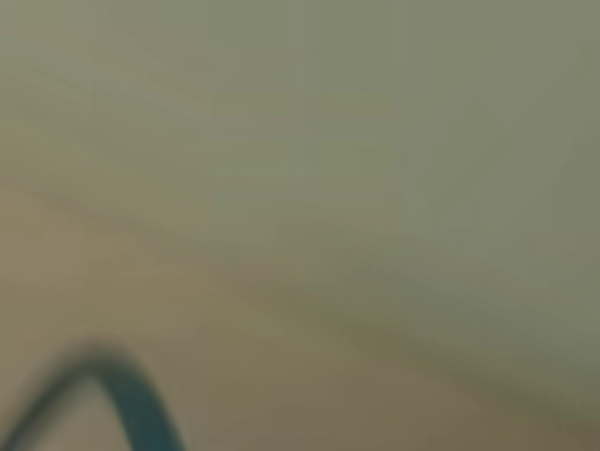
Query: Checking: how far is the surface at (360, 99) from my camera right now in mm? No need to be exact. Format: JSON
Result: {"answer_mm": 413}
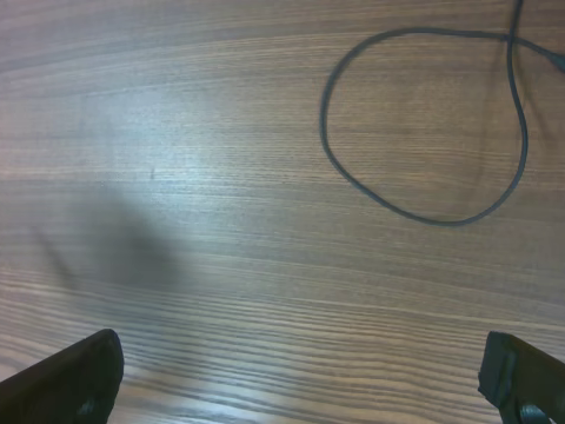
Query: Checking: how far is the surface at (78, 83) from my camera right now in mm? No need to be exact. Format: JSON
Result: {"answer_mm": 483}
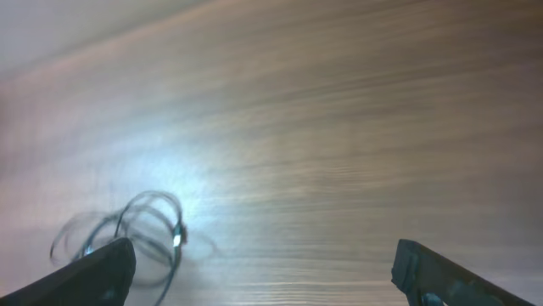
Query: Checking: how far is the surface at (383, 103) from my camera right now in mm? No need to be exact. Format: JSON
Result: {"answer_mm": 393}
